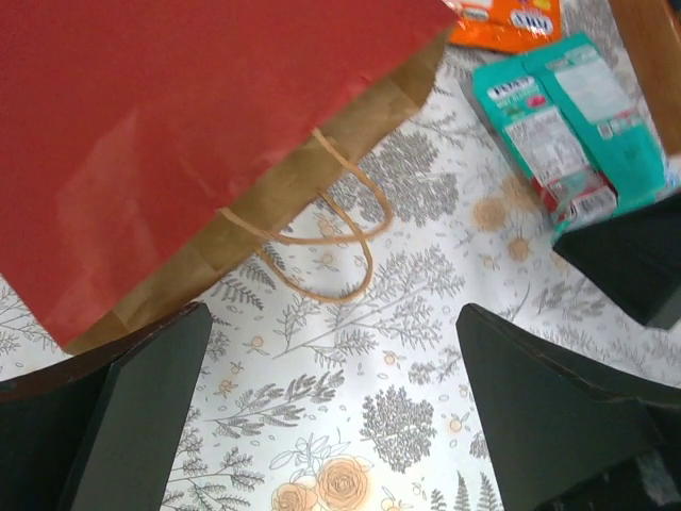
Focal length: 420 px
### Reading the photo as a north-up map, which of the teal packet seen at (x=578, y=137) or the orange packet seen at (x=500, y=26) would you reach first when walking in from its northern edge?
The orange packet

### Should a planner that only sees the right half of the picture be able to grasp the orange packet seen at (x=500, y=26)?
Yes

